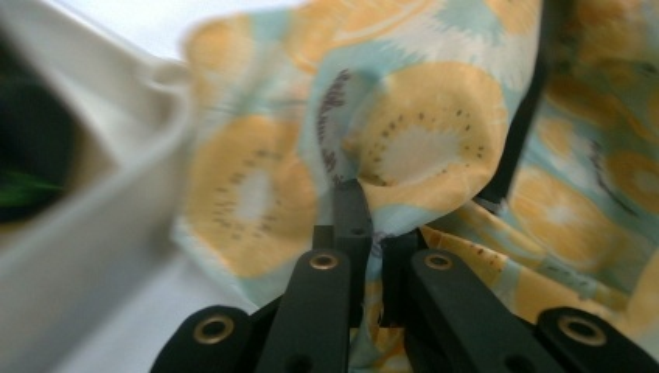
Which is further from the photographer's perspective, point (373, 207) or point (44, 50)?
point (44, 50)

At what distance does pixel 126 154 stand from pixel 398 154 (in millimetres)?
109

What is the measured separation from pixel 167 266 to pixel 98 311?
0.023 meters

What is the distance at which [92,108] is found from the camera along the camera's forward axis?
0.471ft

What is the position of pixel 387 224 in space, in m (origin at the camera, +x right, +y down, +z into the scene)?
(0.014, 0.009, 0.084)

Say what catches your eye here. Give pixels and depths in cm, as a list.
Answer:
- bag [420, 132]: 9.3 cm

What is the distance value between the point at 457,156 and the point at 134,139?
0.126 meters

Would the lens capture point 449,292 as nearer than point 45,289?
Yes

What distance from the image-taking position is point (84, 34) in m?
0.127

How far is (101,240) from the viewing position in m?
0.102

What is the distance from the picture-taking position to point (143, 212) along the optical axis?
4.48 inches

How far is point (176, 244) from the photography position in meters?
0.102

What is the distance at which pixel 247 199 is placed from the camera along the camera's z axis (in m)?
0.118

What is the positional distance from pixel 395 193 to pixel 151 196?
0.082 meters

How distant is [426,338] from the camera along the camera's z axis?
0.069 metres

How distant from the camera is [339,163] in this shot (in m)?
0.107

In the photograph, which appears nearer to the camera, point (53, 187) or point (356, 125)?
point (356, 125)

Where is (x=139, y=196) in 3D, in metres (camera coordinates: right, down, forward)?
(-0.062, 0.003, 0.109)
